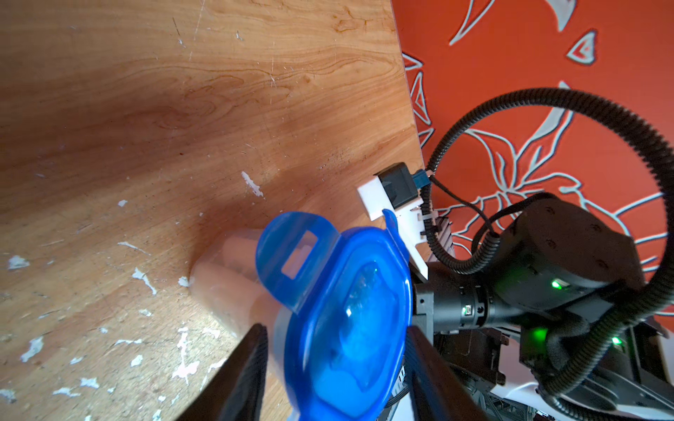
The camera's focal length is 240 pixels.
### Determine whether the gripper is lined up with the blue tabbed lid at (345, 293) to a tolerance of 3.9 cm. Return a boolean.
True

